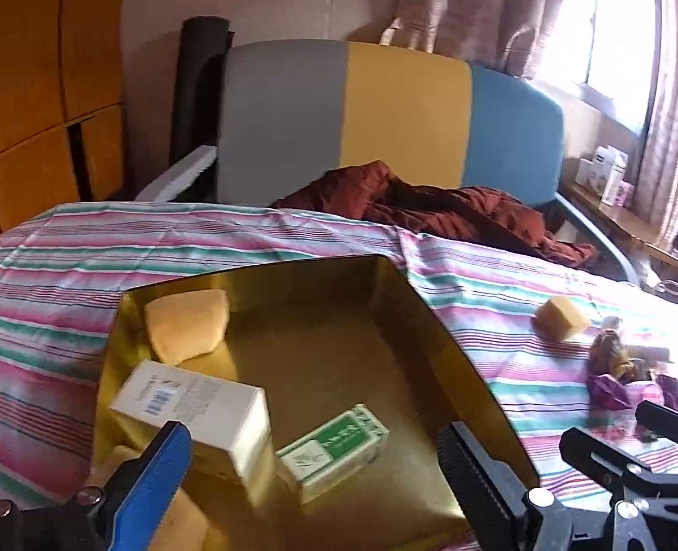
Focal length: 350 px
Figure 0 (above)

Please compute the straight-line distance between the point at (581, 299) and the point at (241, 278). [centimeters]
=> 51.9 centimeters
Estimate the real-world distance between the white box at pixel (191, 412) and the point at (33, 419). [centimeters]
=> 19.3 centimeters
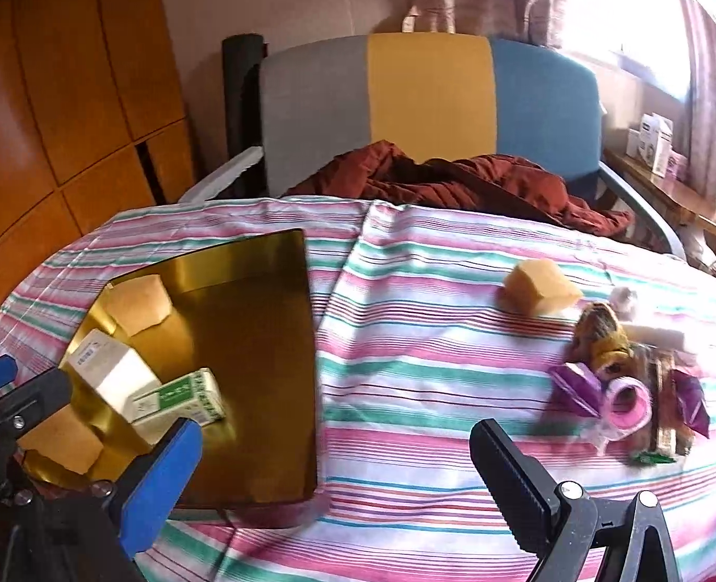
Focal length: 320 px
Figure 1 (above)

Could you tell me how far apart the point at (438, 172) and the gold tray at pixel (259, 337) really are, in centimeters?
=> 46.5 centimeters
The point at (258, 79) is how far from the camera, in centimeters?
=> 90.0 centimeters
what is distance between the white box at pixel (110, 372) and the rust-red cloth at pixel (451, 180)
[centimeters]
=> 59.1 centimeters
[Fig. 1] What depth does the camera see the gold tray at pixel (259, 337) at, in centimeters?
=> 29.5 centimeters
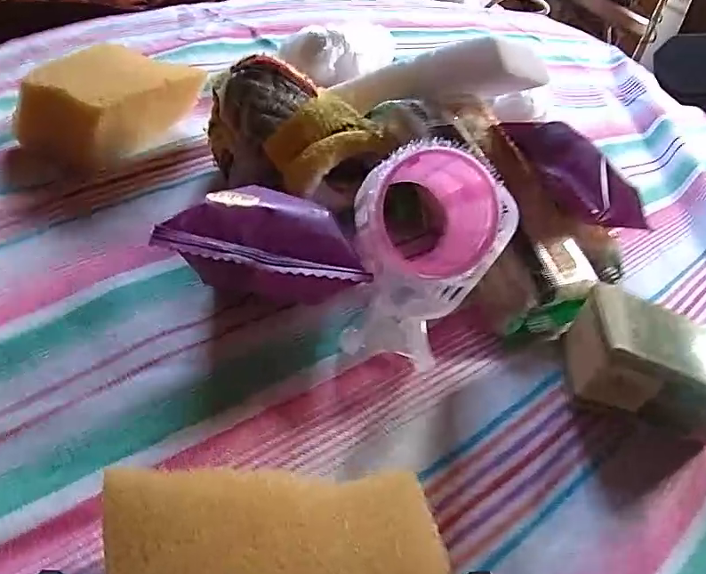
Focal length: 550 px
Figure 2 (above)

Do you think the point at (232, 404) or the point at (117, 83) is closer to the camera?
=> The point at (232, 404)
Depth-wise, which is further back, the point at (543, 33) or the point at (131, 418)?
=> The point at (543, 33)
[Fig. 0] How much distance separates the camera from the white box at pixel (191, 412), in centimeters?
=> 18.8 centimeters
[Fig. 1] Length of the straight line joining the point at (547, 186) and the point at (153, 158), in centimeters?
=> 131.1 centimeters
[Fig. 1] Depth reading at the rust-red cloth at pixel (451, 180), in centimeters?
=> 56.3 centimeters
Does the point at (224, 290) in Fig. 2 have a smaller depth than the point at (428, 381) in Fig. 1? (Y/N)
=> Y
